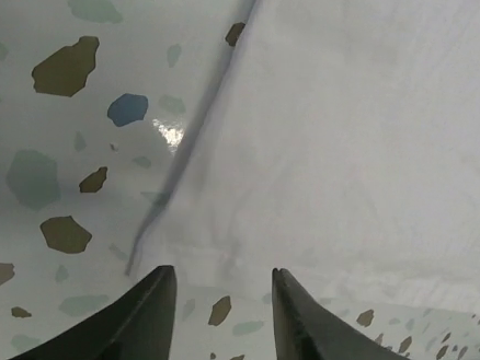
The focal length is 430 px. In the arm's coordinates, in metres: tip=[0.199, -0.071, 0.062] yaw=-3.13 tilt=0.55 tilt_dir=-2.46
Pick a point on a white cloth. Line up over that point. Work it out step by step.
White cloth: pixel (390, 152)
Going straight down, the gripper lands at: (173, 204)
Error right in the image ~ 0.128 m
Error up in the image ~ 0.003 m
Image right, in the arm's axes = (cos(yaw), sin(yaw)) = (cos(-3.13), sin(-3.13)) = (-1.000, -0.012)
Image up, in the arm's axes = (-sin(yaw), cos(yaw)) = (0.012, -1.000)
Move = error right * image right + error up * image up = 0.128 * (-1.000, -0.012) + 0.003 * (0.012, -1.000) = (-0.128, -0.005) m
Goal = tip + move = (0.199, -0.071) + (-0.128, -0.005) = (0.071, -0.076) m
Distance to move = sqrt((-0.128)**2 + (-0.005)**2) = 0.128 m
Lined up before the move (within 0.02 m)? 0.128 >= 0.02, so no
